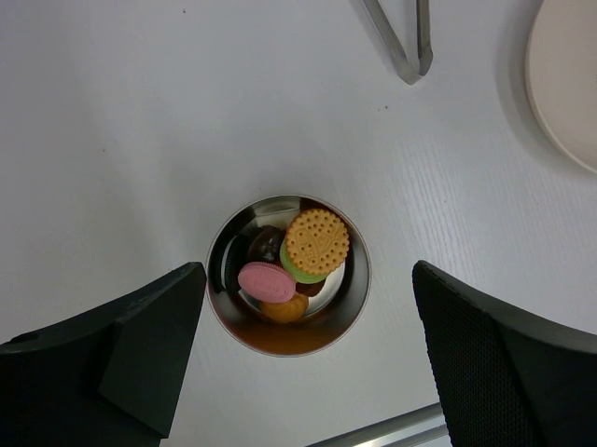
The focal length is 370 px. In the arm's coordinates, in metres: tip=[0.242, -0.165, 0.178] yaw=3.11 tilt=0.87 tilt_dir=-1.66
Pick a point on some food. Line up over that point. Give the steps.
Food: pixel (316, 240)
Spot straight below the gripper: (298, 251)
Error right in the picture ≈ 0.012 m
Error up in the picture ≈ 0.007 m
Picture right, in the arm's axes = (cos(yaw), sin(yaw)) = (cos(3.11), sin(3.11)) = (-1.000, 0.032)
Picture up, in the arm's axes = (-sin(yaw), cos(yaw)) = (-0.032, -1.000)
Move = error right · picture right + error up · picture up = 0.012 · (-1.000, 0.032) + 0.007 · (-0.032, -1.000) = (-0.012, -0.007) m
Target = tip + move = (0.242, -0.165) + (-0.012, -0.007) = (0.230, -0.172) m
Distance to move = √((-0.012)² + (-0.007)²) = 0.014 m
Lined up before the move (within 0.02 m)? 0.014 < 0.02, so yes
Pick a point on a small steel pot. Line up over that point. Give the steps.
Small steel pot: pixel (281, 340)
Spot straight below the gripper: (298, 251)
Error right in the picture ≈ -0.013 m
Error up in the picture ≈ -0.069 m
Picture right, in the arm's axes = (cos(yaw), sin(yaw)) = (cos(3.11), sin(3.11)) = (-1.000, 0.032)
Picture up, in the arm's axes = (-sin(yaw), cos(yaw)) = (-0.032, -1.000)
Move = error right · picture right + error up · picture up = -0.013 · (-1.000, 0.032) + (-0.069) · (-0.032, -1.000) = (0.015, 0.069) m
Target = tip + move = (0.242, -0.165) + (0.015, 0.069) = (0.257, -0.096) m
Distance to move = √(0.015² + 0.069²) = 0.071 m
Lined up before the move (within 0.02 m)? 0.071 ≥ 0.02, so no
